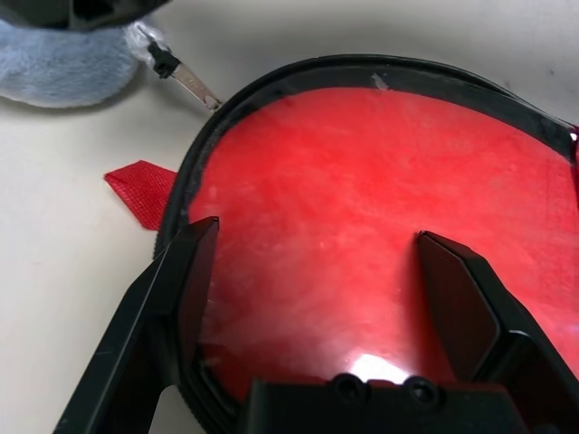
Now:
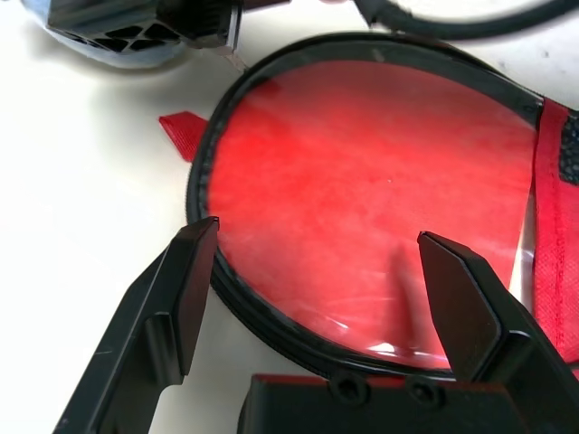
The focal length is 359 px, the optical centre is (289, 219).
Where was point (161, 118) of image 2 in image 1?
[108, 176]
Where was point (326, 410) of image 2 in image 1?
on the gripper
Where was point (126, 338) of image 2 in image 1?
on the gripper
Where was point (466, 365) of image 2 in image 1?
on the gripper
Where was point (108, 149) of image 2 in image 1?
[33, 221]
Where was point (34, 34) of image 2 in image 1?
out of view
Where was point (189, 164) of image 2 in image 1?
[150, 234]
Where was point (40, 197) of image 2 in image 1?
out of view
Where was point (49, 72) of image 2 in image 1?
out of view
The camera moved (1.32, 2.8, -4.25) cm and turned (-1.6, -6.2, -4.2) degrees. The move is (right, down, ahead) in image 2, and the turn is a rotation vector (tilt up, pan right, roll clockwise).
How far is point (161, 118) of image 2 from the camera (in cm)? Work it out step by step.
Same point in image 1: (108, 176)
Lens distortion: small
With the camera's turn undone = (108, 176) rotated by (1.6, 6.2, 4.2) degrees = (157, 157)
Shift in y = 157 - 118 = 39 px
Pixels from centre = 157 - 219 = -62 px
Depth = (focal length * move down - pixels from centre * move ahead) / shift = (359 * 2.8 - (-62) * (-4.25)) / 39 = (1005.2 - 263.5) / 39 = 741.7 / 39 = 19.0 cm
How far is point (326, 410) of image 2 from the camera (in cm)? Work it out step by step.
Same point in image 1: it moves with the camera, so can't triangulate
Depth: about 5.7 cm
